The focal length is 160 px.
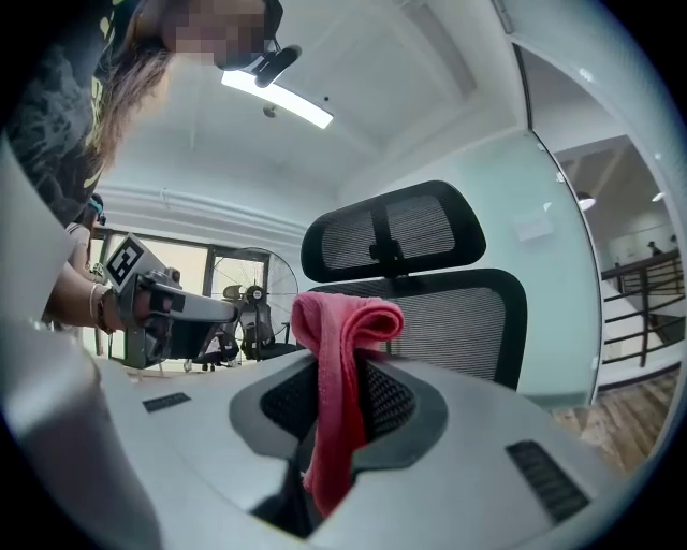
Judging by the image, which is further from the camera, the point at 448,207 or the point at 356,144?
the point at 356,144

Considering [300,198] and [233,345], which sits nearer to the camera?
[233,345]

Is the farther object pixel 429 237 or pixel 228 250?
pixel 228 250

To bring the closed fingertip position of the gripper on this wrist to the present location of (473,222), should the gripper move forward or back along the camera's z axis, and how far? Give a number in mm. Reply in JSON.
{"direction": "forward", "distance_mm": 99}

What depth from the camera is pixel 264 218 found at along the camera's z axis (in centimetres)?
190.0

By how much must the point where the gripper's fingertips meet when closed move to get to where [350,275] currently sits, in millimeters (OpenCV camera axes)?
(19, -42, 269)

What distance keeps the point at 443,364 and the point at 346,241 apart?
0.32 metres

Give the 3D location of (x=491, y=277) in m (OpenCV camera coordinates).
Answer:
(0.267, 0.012, 0.237)

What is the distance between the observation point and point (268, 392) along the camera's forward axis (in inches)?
2.05

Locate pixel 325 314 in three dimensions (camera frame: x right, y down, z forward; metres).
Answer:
(-0.011, 0.023, 0.085)

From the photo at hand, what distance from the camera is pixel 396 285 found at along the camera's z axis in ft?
1.20

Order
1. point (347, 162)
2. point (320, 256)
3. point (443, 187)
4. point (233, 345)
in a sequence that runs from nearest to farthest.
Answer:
1. point (443, 187)
2. point (320, 256)
3. point (233, 345)
4. point (347, 162)

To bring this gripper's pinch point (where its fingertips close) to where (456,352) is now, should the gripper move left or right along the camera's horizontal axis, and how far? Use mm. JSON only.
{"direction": "right", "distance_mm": 204}

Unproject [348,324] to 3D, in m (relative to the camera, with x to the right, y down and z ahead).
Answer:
(0.002, 0.029, 0.085)

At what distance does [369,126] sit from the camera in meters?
1.90

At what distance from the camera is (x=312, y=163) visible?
2.49 meters

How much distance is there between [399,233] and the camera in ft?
1.00

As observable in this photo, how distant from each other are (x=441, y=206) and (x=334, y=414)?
0.998 feet

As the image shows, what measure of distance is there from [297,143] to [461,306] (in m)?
2.89

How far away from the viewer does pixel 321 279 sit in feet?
1.25

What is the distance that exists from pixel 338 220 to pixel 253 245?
2.39 metres

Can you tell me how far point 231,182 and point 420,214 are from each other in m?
2.77

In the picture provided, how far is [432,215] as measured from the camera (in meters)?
0.26

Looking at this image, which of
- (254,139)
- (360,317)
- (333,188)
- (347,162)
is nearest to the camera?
(360,317)

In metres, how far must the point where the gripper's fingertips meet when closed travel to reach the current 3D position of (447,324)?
0.26

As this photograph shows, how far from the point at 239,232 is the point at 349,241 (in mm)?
2370

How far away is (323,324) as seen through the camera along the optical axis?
8.3 centimetres
